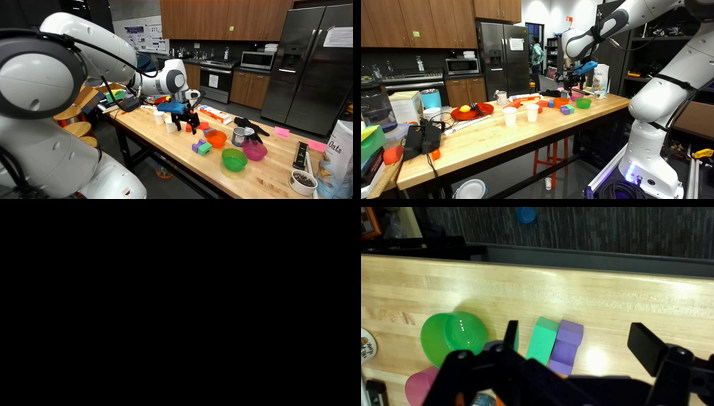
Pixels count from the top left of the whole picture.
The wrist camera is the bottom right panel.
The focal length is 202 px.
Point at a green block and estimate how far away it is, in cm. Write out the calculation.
Location: (541, 342)
Edges: (531, 337), (553, 344)
Apparent span = sqrt((553 - 531)**2 + (344 - 337)**2) = 23 px
Actual span ~ 3.6 cm
Depth = focal length * actual span / apparent span = 202 * 3.6 / 23 = 31.6 cm
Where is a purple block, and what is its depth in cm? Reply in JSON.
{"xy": [566, 339], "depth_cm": 30.6}
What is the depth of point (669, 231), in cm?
110.2
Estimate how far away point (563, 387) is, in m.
0.08
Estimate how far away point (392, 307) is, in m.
0.42
